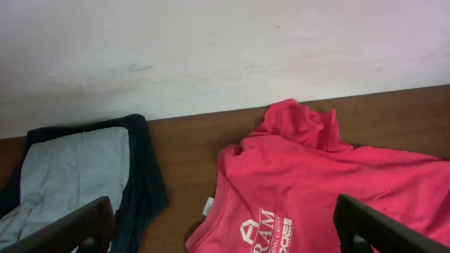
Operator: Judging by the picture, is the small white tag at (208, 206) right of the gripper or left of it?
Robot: Left
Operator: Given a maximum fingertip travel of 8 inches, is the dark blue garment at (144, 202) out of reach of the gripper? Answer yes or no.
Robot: Yes
